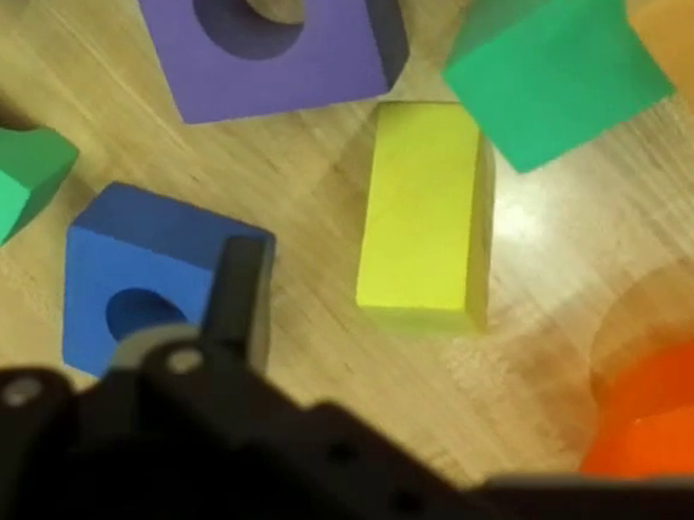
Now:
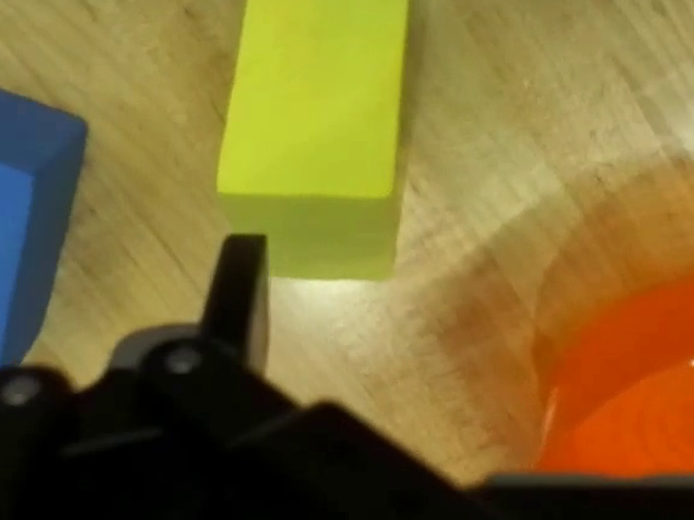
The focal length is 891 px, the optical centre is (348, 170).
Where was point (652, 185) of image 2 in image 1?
[664, 277]
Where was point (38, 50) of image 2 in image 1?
[242, 191]
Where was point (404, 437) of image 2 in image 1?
[504, 442]
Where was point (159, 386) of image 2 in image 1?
on the gripper
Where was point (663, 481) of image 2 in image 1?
on the gripper
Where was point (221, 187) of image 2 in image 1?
[357, 303]
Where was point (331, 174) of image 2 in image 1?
[423, 295]
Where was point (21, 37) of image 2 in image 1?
[231, 183]
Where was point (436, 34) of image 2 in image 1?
[502, 181]
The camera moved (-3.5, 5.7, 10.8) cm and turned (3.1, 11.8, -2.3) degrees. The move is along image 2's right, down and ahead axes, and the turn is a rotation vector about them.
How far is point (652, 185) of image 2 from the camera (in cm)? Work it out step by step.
Same point in image 1: (664, 277)
Lens distortion: small
With the camera's turn undone = (664, 277) rotated by (-3.1, -11.8, 2.3) degrees = (465, 329)
Parallax in x = 465 - 652 = -187 px
Pixels from centre = 465 - 348 = 117 px
Depth = (focal length · move right - pixels from centre · move ahead) / parallax = (891 · (-3.5) - 117 · 10.8) / (-187) = (-3118.5 - 1263.6) / (-187) = -4382.1 / (-187) = 23.4 cm
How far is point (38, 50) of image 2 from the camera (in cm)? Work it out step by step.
Same point in image 1: (242, 191)
Lens distortion: small
With the camera's turn undone = (242, 191) rotated by (-3.1, -11.8, 2.3) degrees = (46, 233)
Parallax in y = 233 - 50 = 183 px
Pixels from centre = 233 - 170 = 63 px
Depth = (focal length · move down - pixels from centre · move ahead) / parallax = (891 · 5.7 - 63 · 10.8) / 183 = (5078.7 - 680.4) / 183 = 4398.3 / 183 = 24.0 cm
